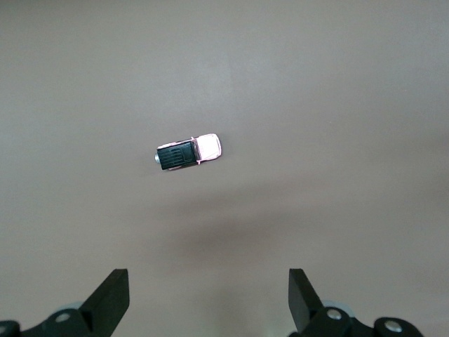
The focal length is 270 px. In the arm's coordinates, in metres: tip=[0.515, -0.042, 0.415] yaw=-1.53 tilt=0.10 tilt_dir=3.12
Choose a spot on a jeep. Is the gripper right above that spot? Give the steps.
Jeep: pixel (188, 153)
Going straight down, the gripper lands at: (223, 164)
Offset right in the picture ≈ -0.068 m
Offset up in the picture ≈ 0.030 m
Picture right, in the arm's axes = (cos(yaw), sin(yaw)) = (cos(-1.53), sin(-1.53)) = (0.041, -0.999)
Picture up, in the arm's axes = (-sin(yaw), cos(yaw)) = (0.999, 0.041)
Move = offset right · picture right + offset up · picture up = -0.068 · (0.041, -0.999) + 0.030 · (0.999, 0.041) = (0.027, 0.069) m
Target = tip + move = (0.515, -0.042) + (0.027, 0.069) = (0.542, 0.027) m
Distance to move = √(0.027² + 0.069²) = 0.074 m
Lined up (within 0.02 m)? 0.074 ≥ 0.02, so no
